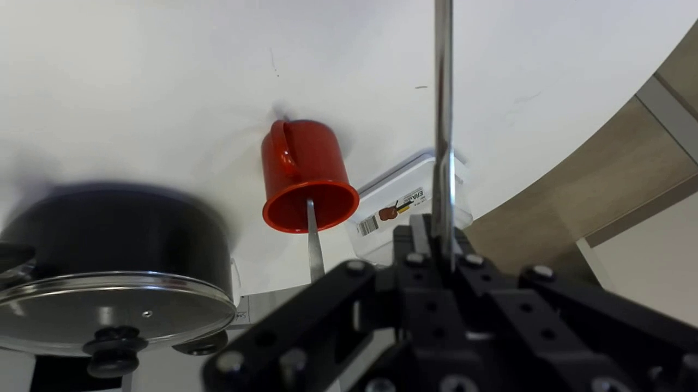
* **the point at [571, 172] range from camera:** 222.6 centimeters
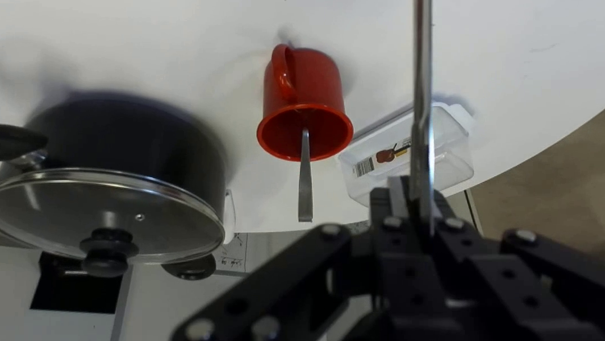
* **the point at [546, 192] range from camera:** 232.0 centimeters
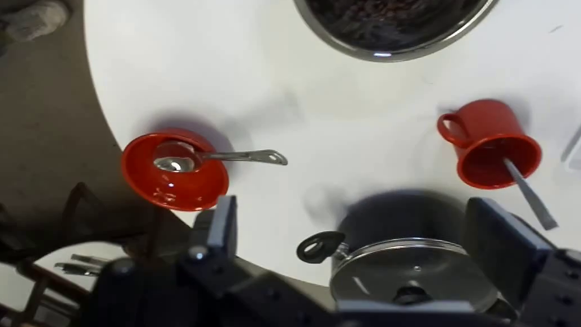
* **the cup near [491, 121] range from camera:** 48.8 centimeters
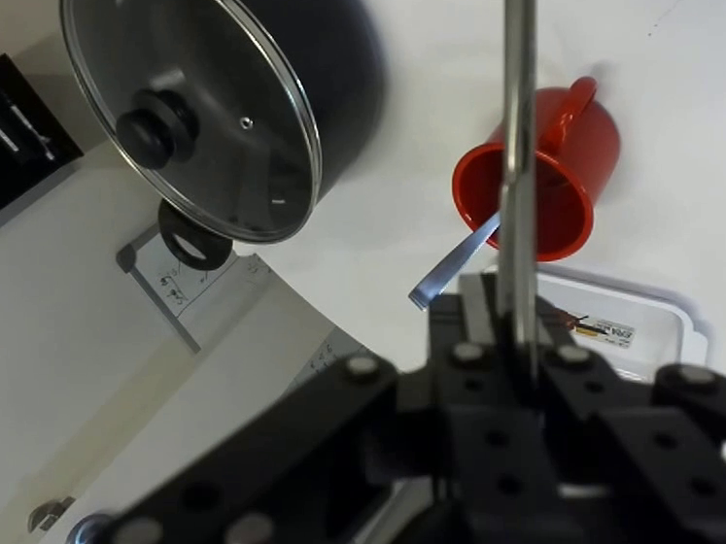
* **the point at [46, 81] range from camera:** 129.1 centimeters
